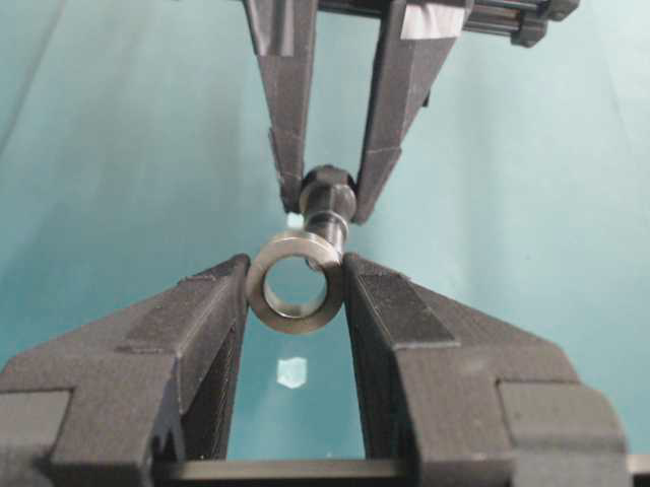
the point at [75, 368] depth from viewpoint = 8 centimeters
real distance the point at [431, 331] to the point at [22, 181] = 24 centimeters
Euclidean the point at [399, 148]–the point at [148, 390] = 14 centimeters
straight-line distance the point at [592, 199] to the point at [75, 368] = 29 centimeters
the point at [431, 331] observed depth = 9 centimeters
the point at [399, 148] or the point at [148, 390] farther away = the point at [399, 148]
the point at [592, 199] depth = 31 centimeters
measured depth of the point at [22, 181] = 28 centimeters
